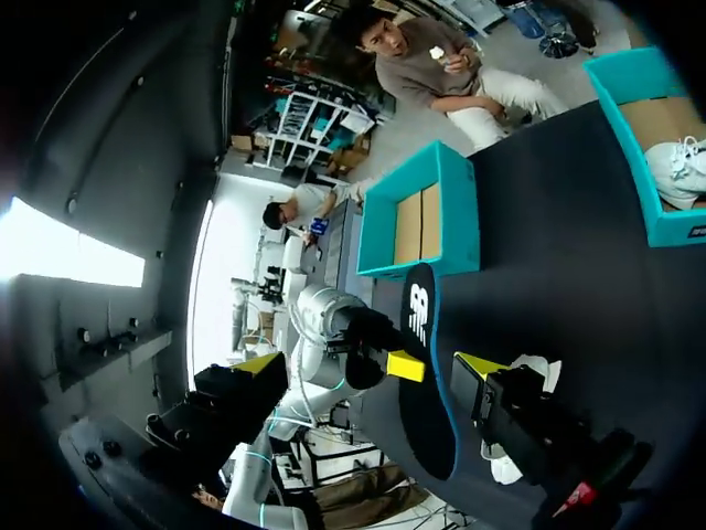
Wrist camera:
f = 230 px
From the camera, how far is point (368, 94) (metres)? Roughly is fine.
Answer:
Around 2.65 m.
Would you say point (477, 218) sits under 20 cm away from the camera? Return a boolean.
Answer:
false
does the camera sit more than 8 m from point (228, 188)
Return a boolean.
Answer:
false
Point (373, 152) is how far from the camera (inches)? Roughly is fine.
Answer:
121 in from the camera.
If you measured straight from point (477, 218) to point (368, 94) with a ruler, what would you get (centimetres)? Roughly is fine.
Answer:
It comes to 326 cm.
